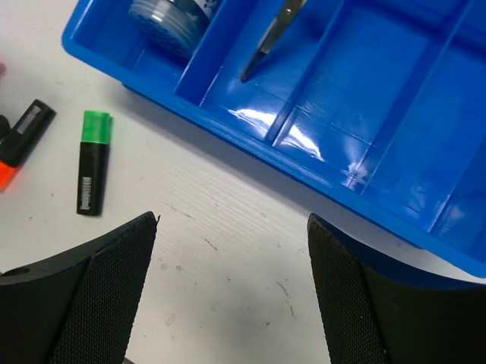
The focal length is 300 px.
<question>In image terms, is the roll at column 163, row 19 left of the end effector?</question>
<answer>Yes.</answer>
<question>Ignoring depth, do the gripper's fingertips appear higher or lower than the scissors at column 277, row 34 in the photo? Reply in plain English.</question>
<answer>In the photo, the gripper's fingertips appear lower than the scissors at column 277, row 34.</answer>
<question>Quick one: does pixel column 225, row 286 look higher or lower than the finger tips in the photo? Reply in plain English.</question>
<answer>In the photo, pixel column 225, row 286 appears lower than the finger tips.</answer>
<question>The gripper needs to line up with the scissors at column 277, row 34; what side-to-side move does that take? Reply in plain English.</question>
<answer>3.4 cm right or so.</answer>
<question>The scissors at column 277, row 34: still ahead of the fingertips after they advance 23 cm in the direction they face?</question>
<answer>No.</answer>
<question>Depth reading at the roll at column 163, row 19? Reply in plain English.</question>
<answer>The camera is 23.6 cm from the roll at column 163, row 19.</answer>
